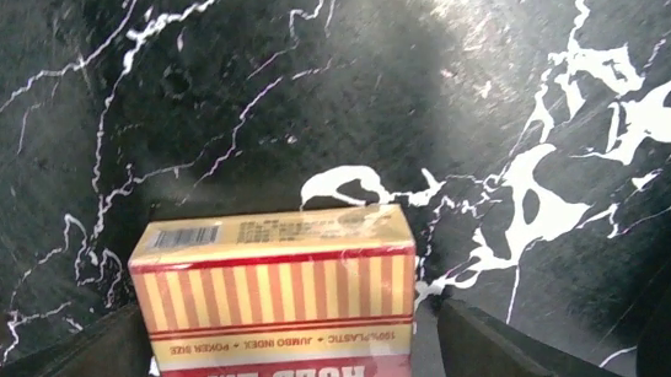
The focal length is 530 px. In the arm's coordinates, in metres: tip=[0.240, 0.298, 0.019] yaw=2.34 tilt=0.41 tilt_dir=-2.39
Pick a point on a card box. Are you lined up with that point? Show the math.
Card box: pixel (285, 359)
Where the gripper would land: (296, 309)
Gap right in the picture ≈ -0.003 m
Gap up in the picture ≈ -0.003 m
Picture right, in the arm's axes = (cos(yaw), sin(yaw)) = (cos(2.34), sin(2.34)) = (-0.696, 0.718)
Picture up, in the arm's axes = (-sin(yaw), cos(yaw)) = (-0.718, -0.696)
Move = gap right × picture right + gap up × picture up = -0.003 × (-0.696, 0.718) + (-0.003) × (-0.718, -0.696) = (0.004, 0.000) m
Target = tip + move = (0.240, 0.298) + (0.004, 0.000) = (0.244, 0.298) m
Distance to move = √(0.004² + 0.000²) = 0.004 m
Lined up (within 0.02 m)? 0.004 < 0.02, so yes
